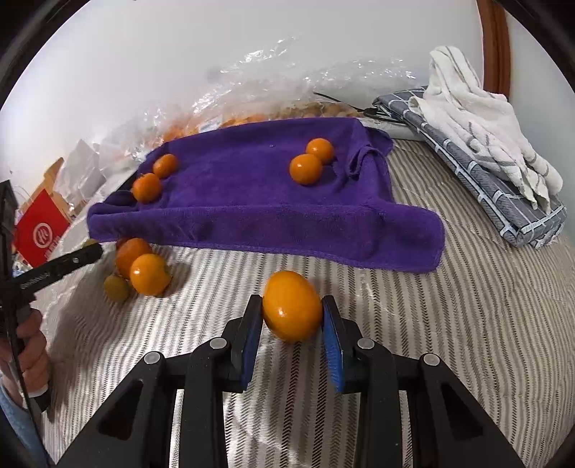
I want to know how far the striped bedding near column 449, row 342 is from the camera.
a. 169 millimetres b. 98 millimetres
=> b
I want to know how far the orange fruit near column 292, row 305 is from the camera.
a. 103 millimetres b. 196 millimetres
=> a
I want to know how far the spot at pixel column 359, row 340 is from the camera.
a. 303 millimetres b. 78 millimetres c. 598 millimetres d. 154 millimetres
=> b
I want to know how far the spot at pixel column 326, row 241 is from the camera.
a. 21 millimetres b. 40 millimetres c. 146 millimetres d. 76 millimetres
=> c
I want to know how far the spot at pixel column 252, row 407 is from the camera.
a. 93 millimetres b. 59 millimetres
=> a
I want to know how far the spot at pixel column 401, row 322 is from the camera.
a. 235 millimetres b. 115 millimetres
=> b
